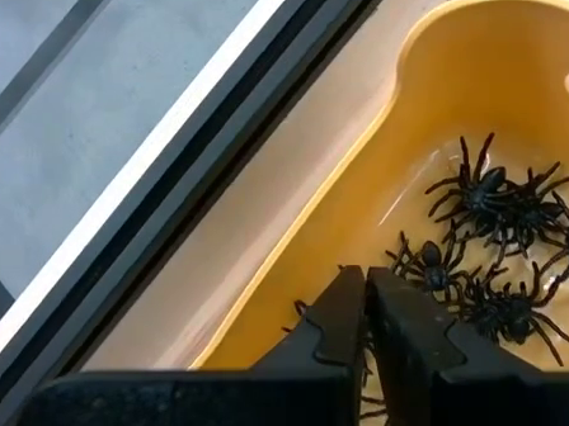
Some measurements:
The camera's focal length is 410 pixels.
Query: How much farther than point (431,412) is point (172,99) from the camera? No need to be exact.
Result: It's 108cm deeper.
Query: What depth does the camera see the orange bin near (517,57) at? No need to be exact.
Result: About 9cm.
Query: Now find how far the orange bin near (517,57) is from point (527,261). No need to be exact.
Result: approx 6cm
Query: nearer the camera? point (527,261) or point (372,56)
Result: The nearer one is point (527,261).
